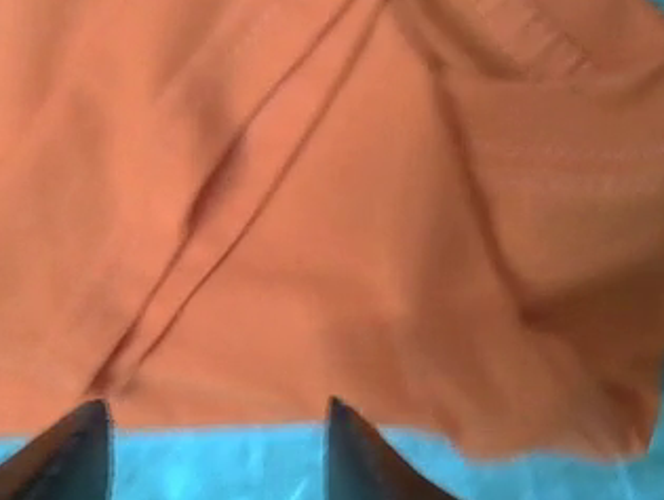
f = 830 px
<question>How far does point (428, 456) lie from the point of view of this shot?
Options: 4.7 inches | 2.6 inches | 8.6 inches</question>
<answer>8.6 inches</answer>
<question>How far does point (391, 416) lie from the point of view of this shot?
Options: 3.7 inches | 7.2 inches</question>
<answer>7.2 inches</answer>
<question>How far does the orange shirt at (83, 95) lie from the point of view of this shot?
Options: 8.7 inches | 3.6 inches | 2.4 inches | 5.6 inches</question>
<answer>8.7 inches</answer>
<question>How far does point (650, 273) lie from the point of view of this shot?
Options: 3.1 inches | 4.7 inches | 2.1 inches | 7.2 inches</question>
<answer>7.2 inches</answer>
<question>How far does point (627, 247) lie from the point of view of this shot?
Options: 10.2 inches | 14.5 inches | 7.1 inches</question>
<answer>7.1 inches</answer>
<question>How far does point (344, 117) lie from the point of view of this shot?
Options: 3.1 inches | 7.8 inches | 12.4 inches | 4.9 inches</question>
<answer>7.8 inches</answer>
